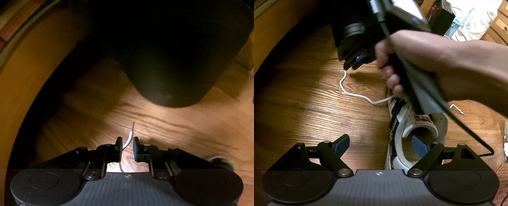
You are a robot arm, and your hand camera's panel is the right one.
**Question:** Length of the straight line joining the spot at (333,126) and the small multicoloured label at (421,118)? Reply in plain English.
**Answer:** It's about 17.6 centimeters.

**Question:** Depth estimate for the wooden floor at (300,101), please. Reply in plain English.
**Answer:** That's 24.7 centimeters.

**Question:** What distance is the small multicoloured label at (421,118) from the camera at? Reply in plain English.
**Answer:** About 17.9 centimeters from the camera.

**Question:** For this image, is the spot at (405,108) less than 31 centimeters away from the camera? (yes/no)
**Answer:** yes

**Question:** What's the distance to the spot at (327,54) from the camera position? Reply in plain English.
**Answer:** 33.8 centimeters from the camera.

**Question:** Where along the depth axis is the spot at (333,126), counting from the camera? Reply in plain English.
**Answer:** Somewhere near 24.1 centimeters.

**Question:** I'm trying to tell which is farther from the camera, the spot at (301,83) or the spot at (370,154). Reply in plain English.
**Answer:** The spot at (301,83) is further away.

